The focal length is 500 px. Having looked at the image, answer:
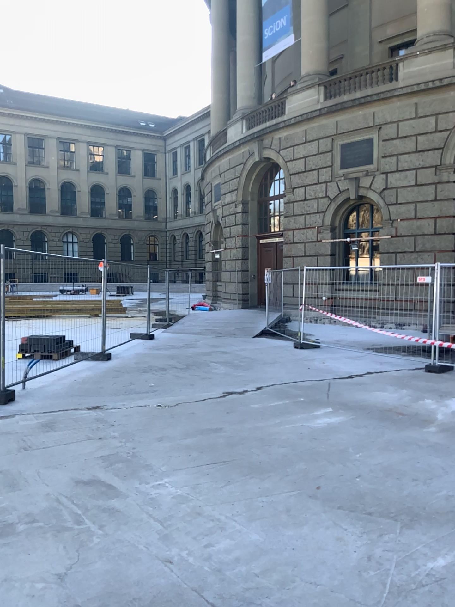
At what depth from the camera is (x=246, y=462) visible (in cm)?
424

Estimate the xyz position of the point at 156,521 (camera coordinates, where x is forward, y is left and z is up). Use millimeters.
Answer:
(3168, 447, -1432)

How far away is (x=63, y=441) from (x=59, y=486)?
1022 millimetres

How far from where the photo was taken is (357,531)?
3.11 m

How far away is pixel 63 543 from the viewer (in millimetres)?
2900

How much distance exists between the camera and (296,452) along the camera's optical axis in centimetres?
449

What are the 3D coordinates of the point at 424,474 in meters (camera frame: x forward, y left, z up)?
(4.00, -1.59, -1.43)

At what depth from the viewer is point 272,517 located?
3266 mm

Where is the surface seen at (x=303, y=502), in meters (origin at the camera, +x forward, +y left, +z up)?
(3.48, -0.54, -1.44)

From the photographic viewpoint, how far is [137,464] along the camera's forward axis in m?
4.14

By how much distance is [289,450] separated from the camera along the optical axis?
14.9ft

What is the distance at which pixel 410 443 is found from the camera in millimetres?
4719

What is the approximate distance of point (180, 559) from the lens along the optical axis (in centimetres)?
275

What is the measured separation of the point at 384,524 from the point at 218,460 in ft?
5.04
